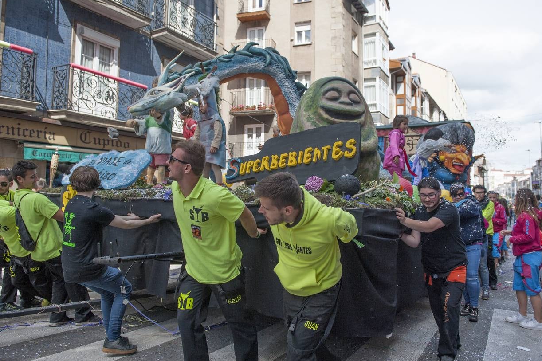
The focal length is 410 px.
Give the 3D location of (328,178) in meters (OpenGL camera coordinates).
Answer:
(0.70, 0.02, -4.93)

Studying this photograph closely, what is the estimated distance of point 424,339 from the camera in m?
4.45

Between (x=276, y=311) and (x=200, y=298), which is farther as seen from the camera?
(x=276, y=311)

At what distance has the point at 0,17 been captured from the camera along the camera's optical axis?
1131cm

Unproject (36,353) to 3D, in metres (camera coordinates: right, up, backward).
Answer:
(-2.29, -1.69, -4.05)

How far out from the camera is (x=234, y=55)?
7158 mm

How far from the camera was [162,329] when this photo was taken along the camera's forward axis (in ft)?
15.7

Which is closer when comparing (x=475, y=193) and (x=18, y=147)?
(x=475, y=193)

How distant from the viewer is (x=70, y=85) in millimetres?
12797

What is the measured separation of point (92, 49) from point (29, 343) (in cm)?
1202

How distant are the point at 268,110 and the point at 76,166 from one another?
55.6 feet

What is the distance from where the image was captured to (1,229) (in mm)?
5175

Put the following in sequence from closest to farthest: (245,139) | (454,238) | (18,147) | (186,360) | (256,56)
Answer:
(186,360) → (454,238) → (256,56) → (18,147) → (245,139)

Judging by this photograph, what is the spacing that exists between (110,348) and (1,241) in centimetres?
296

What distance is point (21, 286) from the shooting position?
17.9ft

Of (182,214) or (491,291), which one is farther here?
(491,291)

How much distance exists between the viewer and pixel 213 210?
10.3 feet

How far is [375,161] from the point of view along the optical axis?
5.59 meters

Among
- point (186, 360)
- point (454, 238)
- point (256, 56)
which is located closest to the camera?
point (186, 360)

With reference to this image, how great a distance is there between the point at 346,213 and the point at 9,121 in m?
11.7

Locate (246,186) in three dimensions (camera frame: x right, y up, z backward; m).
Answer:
(-0.36, -0.08, -5.96)

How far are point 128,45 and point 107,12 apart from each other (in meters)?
1.40

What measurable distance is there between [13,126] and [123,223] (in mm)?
9591
